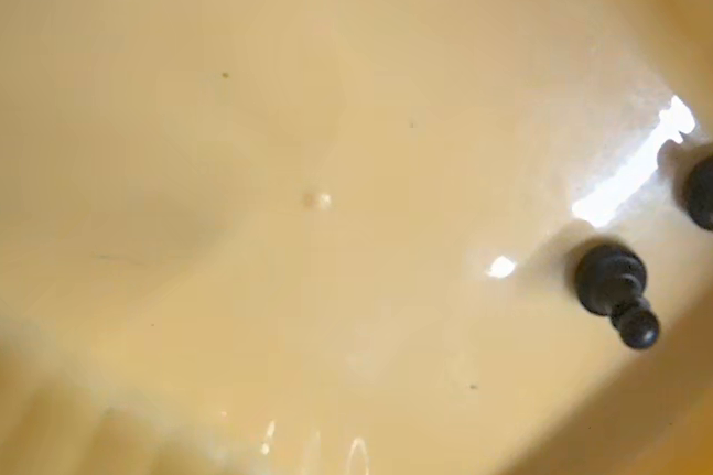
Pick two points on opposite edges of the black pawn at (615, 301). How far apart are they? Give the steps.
Physical size ≈ 2.2 cm
Edge pixels: (601, 242), (626, 344)
Size in the image = √((626 − 601)² + (344 − 242)²) = 105 px
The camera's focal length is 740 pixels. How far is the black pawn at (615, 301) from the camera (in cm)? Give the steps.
Distance from the camera = focal length × physical size / size in the image = 740 × 2.2 / 105 = 15.5 cm
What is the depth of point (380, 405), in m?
0.183
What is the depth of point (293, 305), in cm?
16.8
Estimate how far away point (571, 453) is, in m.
0.193
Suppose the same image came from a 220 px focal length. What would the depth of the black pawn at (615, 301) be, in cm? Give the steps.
Distance from the camera = focal length × physical size / size in the image = 220 × 2.2 / 105 = 4.6 cm
